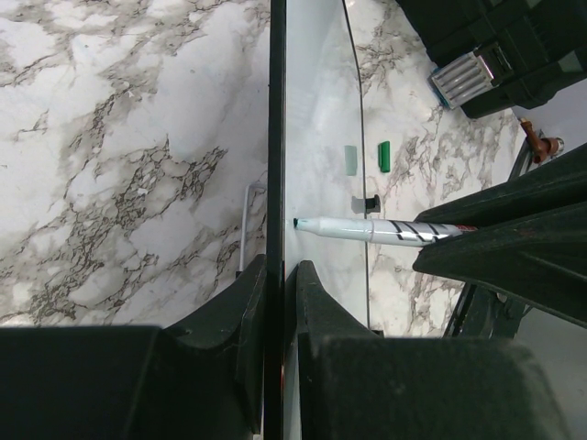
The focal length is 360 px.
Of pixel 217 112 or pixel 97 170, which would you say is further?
pixel 217 112

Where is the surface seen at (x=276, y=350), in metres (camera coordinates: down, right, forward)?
(0.040, -0.006, 0.115)

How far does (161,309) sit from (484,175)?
0.566m

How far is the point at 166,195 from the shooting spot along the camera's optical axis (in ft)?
1.031

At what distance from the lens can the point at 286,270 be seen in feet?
0.418

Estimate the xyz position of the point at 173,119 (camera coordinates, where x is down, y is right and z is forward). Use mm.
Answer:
(-96, -112, 327)

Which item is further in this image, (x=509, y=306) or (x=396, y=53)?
(x=509, y=306)

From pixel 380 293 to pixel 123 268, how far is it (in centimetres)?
29.0

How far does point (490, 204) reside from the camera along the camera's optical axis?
13.7 cm

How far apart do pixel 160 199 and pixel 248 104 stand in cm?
13.7

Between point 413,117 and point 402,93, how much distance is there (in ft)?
0.129

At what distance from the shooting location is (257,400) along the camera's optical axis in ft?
0.336

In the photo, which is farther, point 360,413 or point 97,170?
point 97,170

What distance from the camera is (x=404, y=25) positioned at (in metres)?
0.552

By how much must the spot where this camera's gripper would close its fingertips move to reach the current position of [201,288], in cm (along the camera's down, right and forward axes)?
(3.8, -7.8, 17.1)

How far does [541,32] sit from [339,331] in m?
0.568

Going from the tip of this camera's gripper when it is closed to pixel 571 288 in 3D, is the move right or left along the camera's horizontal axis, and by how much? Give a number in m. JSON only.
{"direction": "right", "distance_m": 0.113}

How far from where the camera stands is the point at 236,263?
0.342 metres

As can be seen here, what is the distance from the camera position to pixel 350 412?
0.100 feet

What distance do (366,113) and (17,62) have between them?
36.6cm

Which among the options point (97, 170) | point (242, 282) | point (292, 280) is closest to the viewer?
point (242, 282)

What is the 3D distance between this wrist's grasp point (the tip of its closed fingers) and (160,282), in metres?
0.189

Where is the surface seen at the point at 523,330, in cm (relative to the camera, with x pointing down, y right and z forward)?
(18.1, 38.8, 60.6)

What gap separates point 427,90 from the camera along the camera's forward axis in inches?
22.06

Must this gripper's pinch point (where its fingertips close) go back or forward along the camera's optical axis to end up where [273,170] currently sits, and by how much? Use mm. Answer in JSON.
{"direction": "back", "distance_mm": 19}

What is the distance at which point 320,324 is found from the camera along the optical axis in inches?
3.17

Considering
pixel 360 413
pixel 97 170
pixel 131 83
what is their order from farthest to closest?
pixel 131 83 → pixel 97 170 → pixel 360 413
